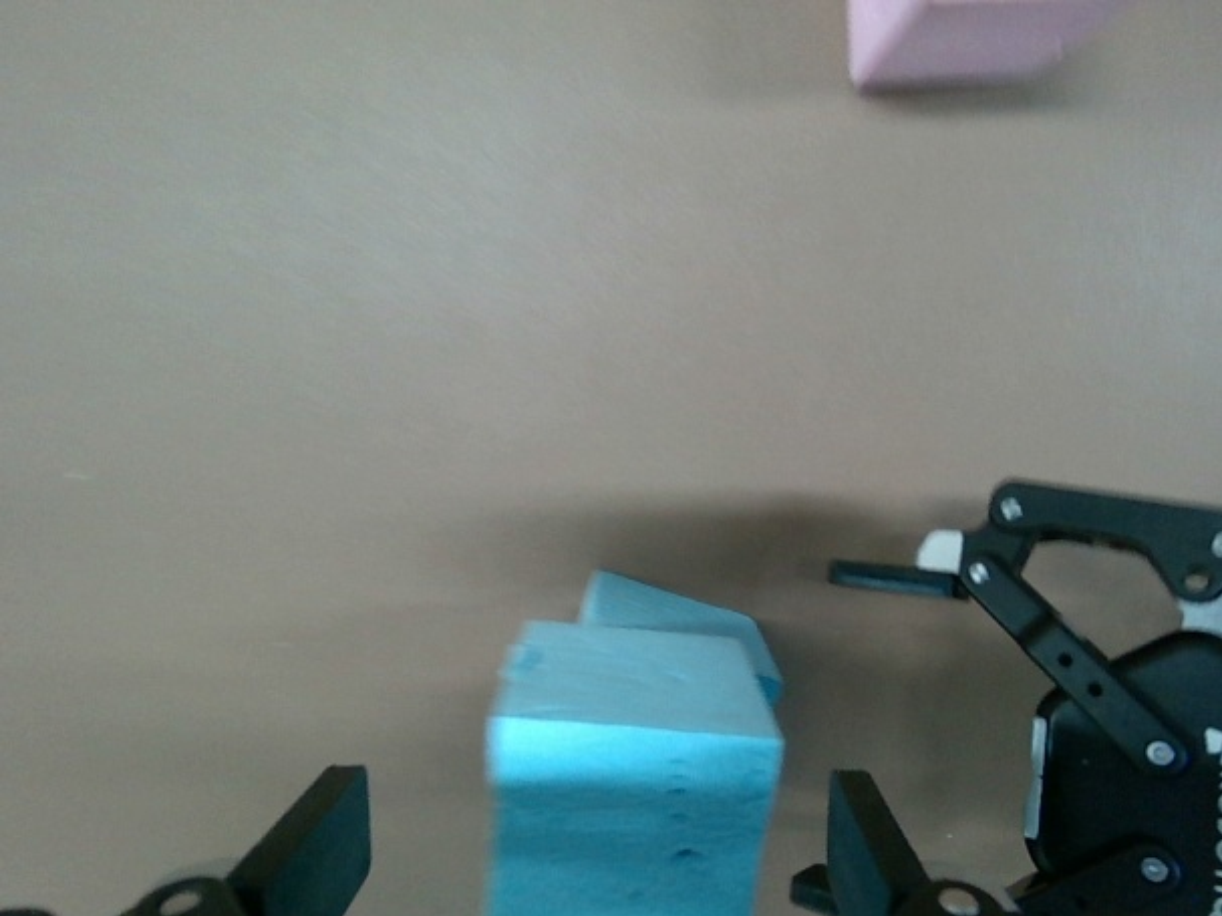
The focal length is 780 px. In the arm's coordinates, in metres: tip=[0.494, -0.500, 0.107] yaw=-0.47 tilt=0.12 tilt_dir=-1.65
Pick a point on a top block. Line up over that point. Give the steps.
Top block: pixel (635, 796)
Where the gripper would land: (601, 786)
Gap right in the picture ≈ 0.007 m
Gap up in the picture ≈ 0.008 m
Picture right, in the arm's axes = (cos(yaw), sin(yaw)) = (cos(-0.47), sin(-0.47)) = (0.892, -0.453)
Picture up, in the arm's axes = (-sin(yaw), cos(yaw)) = (0.453, 0.892)
Move = gap right * picture right + gap up * picture up = 0.007 * (0.892, -0.453) + 0.008 * (0.453, 0.892) = (0.010, 0.004) m
Goal = tip + move = (0.494, -0.500) + (0.010, 0.004) = (0.504, -0.496) m
Length of the move = sqrt(0.010^2 + 0.004^2) = 0.011 m
Lined up already (within 0.02 m)? 0.011 < 0.02, so yes
